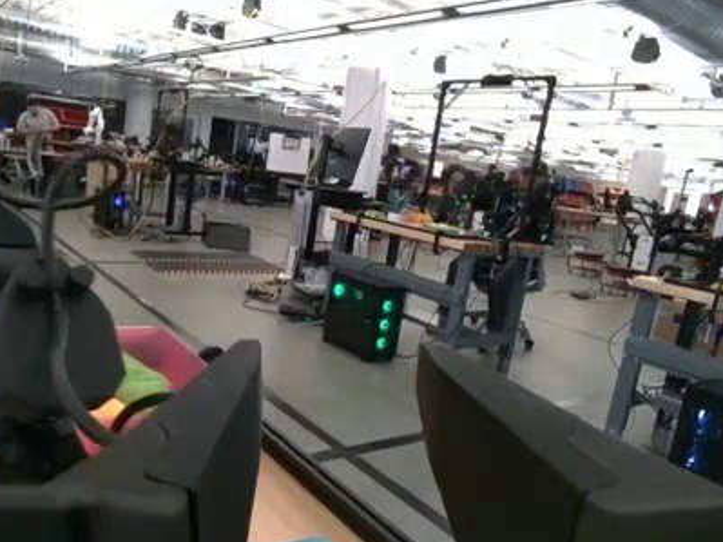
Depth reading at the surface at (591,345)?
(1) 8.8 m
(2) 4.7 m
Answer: 2
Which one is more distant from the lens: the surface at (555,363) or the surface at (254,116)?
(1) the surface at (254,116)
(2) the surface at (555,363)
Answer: 1
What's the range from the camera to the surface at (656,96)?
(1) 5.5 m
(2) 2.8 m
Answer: 1
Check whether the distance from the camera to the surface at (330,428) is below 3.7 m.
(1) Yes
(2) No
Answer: 1
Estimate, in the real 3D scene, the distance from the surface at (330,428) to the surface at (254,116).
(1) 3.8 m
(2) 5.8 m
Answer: 1
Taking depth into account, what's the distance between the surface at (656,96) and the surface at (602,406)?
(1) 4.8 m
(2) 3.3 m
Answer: 2
